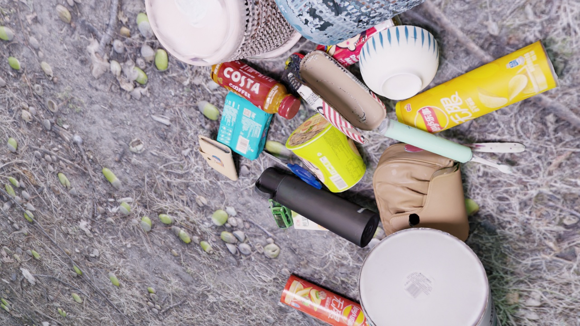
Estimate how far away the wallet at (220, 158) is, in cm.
87.2
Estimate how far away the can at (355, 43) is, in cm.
65.0
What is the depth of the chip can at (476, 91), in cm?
61.5
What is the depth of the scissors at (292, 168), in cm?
80.5
